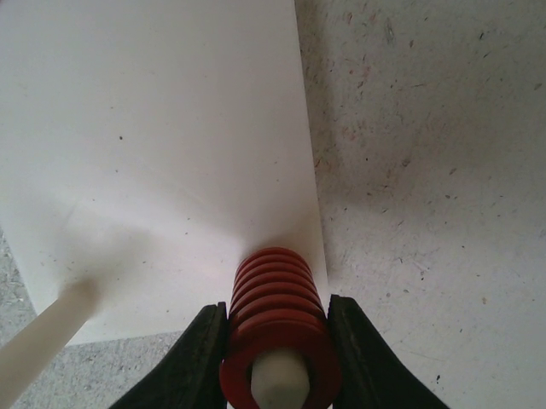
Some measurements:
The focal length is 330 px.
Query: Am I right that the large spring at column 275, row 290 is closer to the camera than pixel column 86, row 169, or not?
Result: yes
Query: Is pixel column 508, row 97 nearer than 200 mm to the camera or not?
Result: yes
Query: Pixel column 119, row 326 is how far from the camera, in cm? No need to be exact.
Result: 14
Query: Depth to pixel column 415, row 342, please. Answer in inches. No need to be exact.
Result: 6
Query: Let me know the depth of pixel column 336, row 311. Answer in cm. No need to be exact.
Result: 8
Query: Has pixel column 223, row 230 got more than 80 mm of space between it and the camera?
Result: yes
